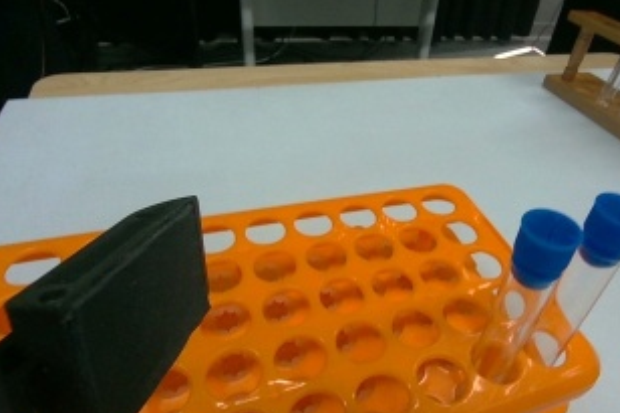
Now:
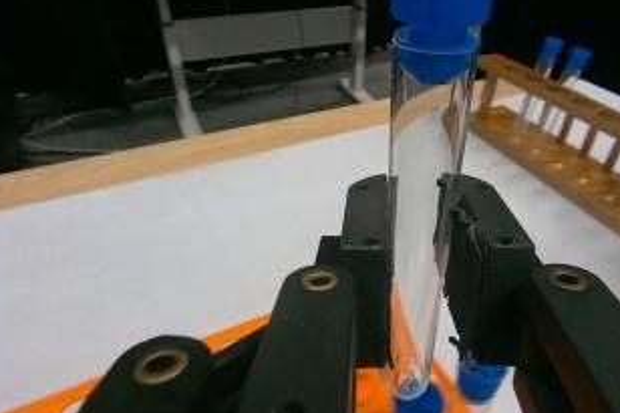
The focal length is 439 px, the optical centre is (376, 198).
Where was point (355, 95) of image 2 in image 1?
hidden
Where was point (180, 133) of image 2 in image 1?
hidden
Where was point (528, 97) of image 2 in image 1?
out of view
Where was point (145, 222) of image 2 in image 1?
[221, 123]
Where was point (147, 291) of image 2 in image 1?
[219, 179]
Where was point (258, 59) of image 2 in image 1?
[325, 35]
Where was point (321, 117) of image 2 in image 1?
[396, 65]
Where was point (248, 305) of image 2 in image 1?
hidden
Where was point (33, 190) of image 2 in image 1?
[116, 88]
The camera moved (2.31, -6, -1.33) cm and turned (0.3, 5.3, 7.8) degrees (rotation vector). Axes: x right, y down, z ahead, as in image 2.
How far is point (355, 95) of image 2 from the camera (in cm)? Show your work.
Match in image 1: hidden, so can't triangulate
Estimated depth ≈ 199.7 cm
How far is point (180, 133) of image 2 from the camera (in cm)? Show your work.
Match in image 1: hidden, so can't triangulate
Estimated depth ≈ 169.4 cm
